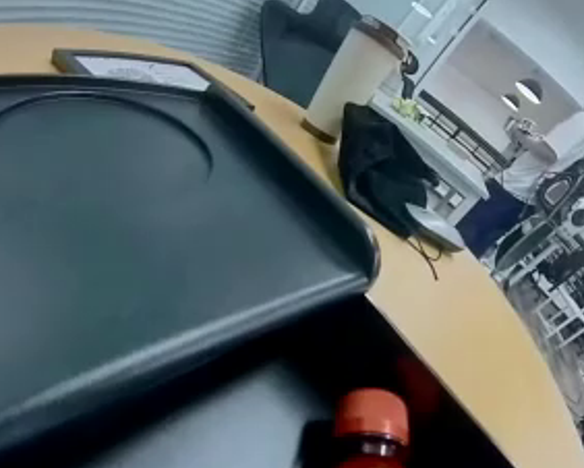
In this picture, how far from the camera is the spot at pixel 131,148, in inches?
Close to 5 inches.
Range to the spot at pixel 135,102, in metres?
Maybe 0.15 metres.
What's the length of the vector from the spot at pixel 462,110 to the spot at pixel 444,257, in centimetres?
~434 centimetres
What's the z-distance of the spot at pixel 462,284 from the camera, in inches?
It's roughly 14 inches from the lens.
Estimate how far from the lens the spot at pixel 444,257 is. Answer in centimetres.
Roughly 38 centimetres.
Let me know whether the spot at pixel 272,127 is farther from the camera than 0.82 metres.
Nope.
